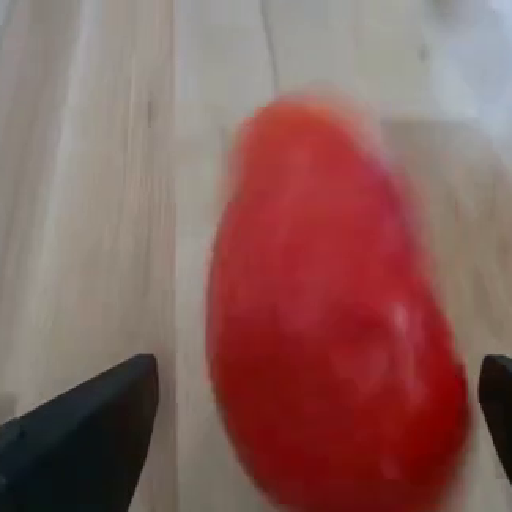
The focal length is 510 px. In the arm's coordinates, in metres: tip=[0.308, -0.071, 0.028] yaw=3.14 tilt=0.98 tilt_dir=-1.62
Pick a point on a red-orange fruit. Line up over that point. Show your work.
Red-orange fruit: pixel (334, 315)
Spot straight below the gripper: (329, 377)
Offset right in the image ≈ 0.000 m
Offset up in the image ≈ 0.010 m
Image right, in the arm's axes = (cos(yaw), sin(yaw)) = (cos(3.14), sin(3.14)) = (-1.000, 0.002)
Image up, in the arm's axes = (-sin(yaw), cos(yaw)) = (-0.002, -1.000)
Move = offset right × image right + offset up × image up = 0.000 × (-1.000, 0.002) + 0.010 × (-0.002, -1.000) = (0.000, -0.010) m
New position = tip + move = (0.308, -0.071) + (0.000, -0.010) = (0.308, -0.081) m
Distance to move = √(0.000² + (-0.010)²) = 0.010 m
Lined up to begin with (within 0.02 m)? 0.010 < 0.02, so yes
